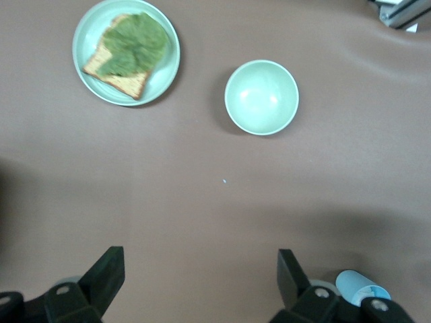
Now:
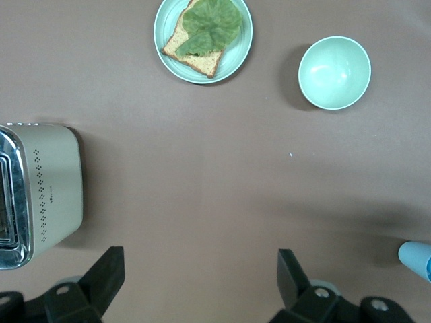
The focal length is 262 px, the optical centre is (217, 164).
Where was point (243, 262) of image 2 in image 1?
[177, 297]
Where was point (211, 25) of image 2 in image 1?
[135, 45]
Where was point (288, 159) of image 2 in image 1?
[221, 185]
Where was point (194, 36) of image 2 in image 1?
[117, 55]
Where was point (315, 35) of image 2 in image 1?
[245, 58]
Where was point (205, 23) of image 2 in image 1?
[129, 42]
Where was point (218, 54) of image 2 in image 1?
[144, 75]
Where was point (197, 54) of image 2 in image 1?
[120, 75]
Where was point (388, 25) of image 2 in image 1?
[317, 51]
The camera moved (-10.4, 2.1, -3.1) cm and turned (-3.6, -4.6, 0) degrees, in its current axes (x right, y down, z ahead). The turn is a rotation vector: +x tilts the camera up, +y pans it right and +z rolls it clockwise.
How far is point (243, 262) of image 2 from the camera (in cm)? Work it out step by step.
Match in image 1: (177, 297)
Lens distortion: small
Corrected for the turn = (177, 297) rotated by (3.6, 4.6, 0) degrees = (199, 276)
Parallax in x = 199 − 243 = -44 px
Pixels from centre = 199 − 217 = -18 px
Depth = (focal length × move right − pixels from centre × move ahead) / parallax = (262 × (-10.4) − (-18) × (-3.1)) / (-44) = (-2724.8 − 55.8) / (-44) = -2780.6 / (-44) = 63.2 cm
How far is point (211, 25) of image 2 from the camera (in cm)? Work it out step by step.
Match in image 1: (135, 45)
Lens distortion: small
Corrected for the turn = (135, 45) rotated by (3.6, 4.6, 0) degrees = (155, 27)
Parallax in x = 155 − 211 = -56 px
Pixels from centre = 155 − 217 = -62 px
Depth = (focal length × move right − pixels from centre × move ahead) / parallax = (262 × (-10.4) − (-62) × (-3.1)) / (-56) = (-2724.8 − 192.2) / (-56) = -2917 / (-56) = 52.1 cm
